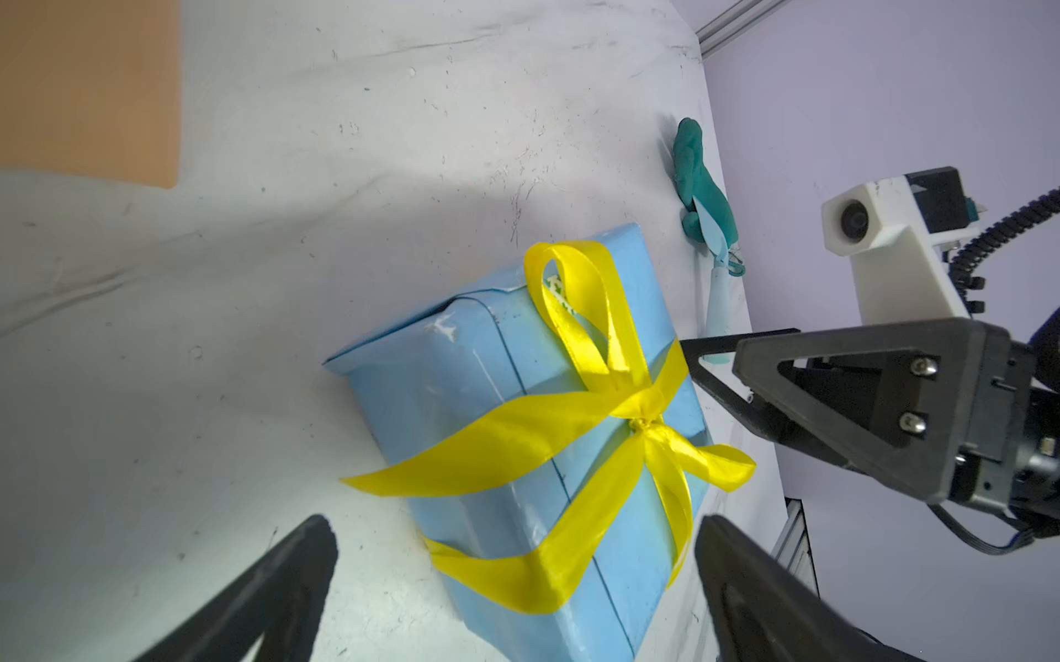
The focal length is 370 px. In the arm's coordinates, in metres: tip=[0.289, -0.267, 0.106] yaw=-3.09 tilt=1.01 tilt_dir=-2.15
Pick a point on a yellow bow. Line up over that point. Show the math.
Yellow bow: pixel (642, 412)
Going straight down, the gripper lands at: (379, 500)
Offset right in the picture ~ 0.067 m
Offset up in the picture ~ 0.033 m
Picture right, in the arm's axes = (cos(yaw), sin(yaw)) = (cos(-3.09), sin(-3.09)) = (-0.999, -0.052)
Picture up, in the arm's axes = (-sin(yaw), cos(yaw)) = (0.052, -0.999)
Move = offset right * picture right + offset up * picture up = 0.067 * (-0.999, -0.052) + 0.033 * (0.052, -0.999) = (-0.065, -0.036) m
Target = tip + move = (0.289, -0.267) + (-0.065, -0.036) = (0.224, -0.303) m
Length of the move = sqrt((-0.065)**2 + (-0.036)**2) = 0.074 m
Already lined up (within 0.02 m)? 0.074 >= 0.02, so no
